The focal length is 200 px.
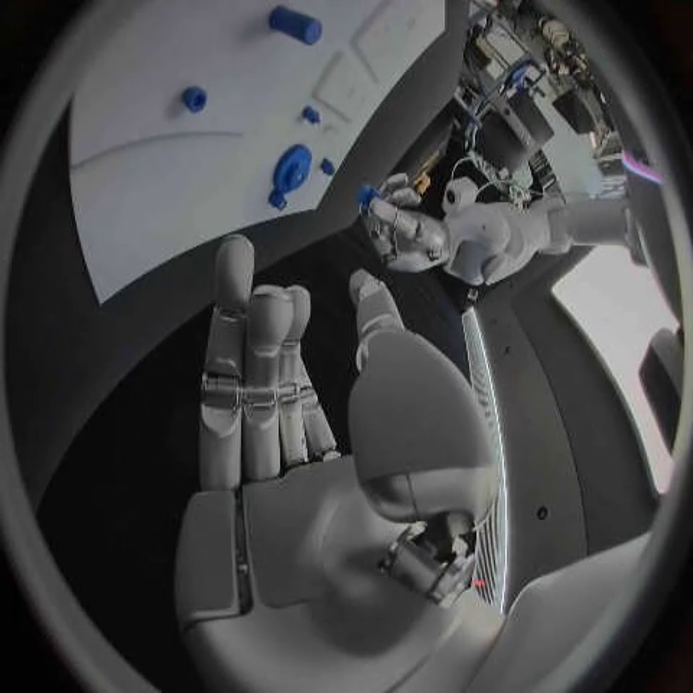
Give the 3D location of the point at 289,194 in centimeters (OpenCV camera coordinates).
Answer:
(-8.0, -19.1, 26.5)

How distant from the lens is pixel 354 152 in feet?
1.046

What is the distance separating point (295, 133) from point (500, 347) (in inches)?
103.26

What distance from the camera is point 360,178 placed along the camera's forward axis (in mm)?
457

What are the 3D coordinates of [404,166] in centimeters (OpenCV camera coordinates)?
(45.3, -101.5, 111.4)

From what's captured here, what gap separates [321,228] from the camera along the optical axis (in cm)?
52.8

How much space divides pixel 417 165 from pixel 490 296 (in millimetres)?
2042

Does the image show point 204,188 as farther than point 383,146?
No

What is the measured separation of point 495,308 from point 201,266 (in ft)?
9.878

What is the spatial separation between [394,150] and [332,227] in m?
0.282

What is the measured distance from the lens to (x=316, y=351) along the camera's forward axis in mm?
742

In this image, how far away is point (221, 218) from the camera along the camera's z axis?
18.5 centimetres

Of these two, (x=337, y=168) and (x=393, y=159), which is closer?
(x=337, y=168)

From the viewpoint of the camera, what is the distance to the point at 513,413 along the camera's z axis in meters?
1.423

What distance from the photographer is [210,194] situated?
0.475 feet

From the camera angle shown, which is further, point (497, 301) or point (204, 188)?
point (497, 301)

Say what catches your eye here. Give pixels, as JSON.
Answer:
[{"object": "board", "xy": [160, 160]}]

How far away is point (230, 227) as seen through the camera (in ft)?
0.687
